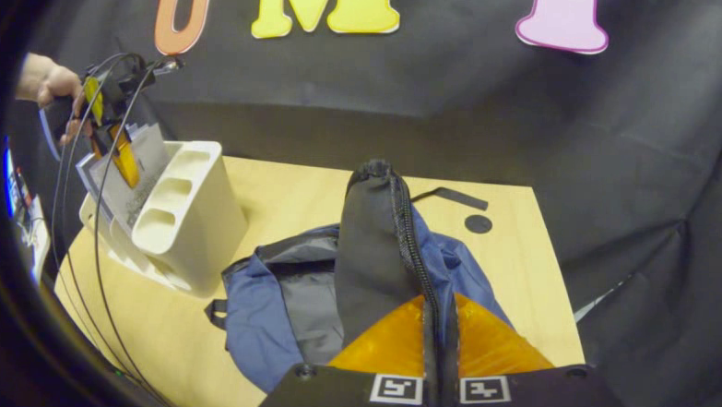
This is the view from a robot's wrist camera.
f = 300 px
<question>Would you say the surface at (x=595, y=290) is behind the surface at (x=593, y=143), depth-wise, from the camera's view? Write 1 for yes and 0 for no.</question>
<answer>1</answer>
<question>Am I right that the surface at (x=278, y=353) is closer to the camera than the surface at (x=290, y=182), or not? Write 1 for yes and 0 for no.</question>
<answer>1</answer>
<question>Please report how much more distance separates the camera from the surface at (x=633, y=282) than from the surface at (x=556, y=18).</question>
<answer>201 millimetres</answer>
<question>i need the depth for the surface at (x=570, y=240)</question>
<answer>644 millimetres</answer>
